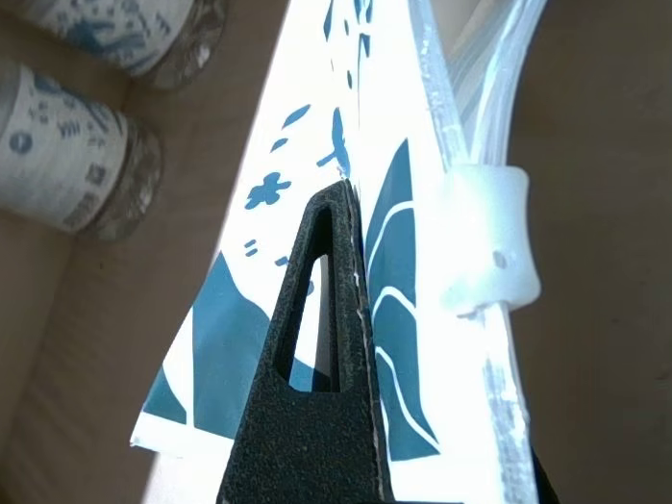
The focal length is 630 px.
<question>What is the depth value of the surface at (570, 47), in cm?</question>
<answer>~18.5cm</answer>
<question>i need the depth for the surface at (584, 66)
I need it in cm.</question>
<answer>~18.0cm</answer>
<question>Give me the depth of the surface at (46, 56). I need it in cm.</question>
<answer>~34.6cm</answer>
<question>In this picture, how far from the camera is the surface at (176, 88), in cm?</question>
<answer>~34.5cm</answer>
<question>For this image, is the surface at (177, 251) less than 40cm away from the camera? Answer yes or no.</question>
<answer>yes</answer>
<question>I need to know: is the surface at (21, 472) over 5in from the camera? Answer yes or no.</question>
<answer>yes</answer>
